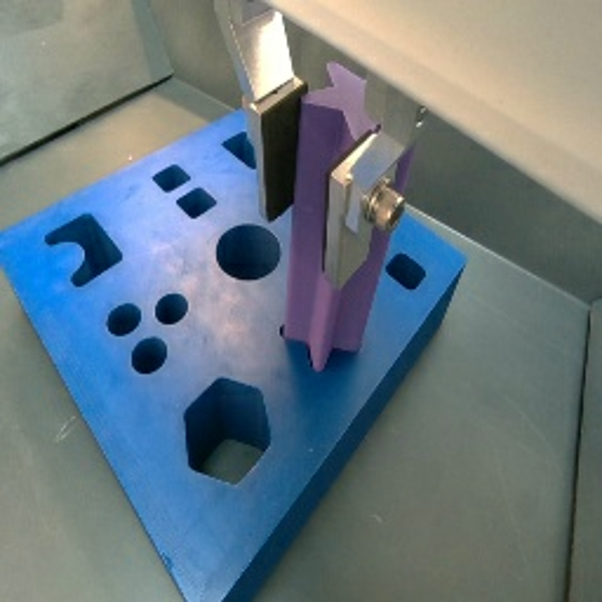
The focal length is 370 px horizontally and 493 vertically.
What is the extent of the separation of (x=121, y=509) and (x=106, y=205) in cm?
15.6

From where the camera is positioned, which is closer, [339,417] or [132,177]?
[339,417]

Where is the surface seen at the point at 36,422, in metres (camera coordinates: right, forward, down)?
(-0.162, 0.228, 0.057)

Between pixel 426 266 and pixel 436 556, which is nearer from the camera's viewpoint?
pixel 436 556

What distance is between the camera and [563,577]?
204mm

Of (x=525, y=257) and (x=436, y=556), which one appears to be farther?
(x=525, y=257)

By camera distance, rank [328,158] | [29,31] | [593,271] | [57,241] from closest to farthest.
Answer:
[328,158] → [57,241] → [593,271] → [29,31]

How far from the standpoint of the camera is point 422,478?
0.23 m

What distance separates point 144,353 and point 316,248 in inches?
4.35

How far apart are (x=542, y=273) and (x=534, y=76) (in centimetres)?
32.0

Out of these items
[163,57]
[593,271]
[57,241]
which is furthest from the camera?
[163,57]

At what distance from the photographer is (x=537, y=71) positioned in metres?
0.06

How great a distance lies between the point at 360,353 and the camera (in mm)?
211

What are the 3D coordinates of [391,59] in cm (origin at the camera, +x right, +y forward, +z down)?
(2.1, 7.8, -3.9)

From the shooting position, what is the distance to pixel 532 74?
2.39 inches

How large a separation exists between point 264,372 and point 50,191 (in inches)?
10.95

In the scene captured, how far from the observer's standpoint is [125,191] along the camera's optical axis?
0.899 ft

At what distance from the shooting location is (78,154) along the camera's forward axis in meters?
0.38

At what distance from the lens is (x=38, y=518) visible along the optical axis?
0.20m

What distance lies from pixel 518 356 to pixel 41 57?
50.7 centimetres

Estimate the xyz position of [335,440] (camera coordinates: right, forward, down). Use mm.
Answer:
(20, 182, 52)

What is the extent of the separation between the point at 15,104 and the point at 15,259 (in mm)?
214

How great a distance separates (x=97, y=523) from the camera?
0.20 metres
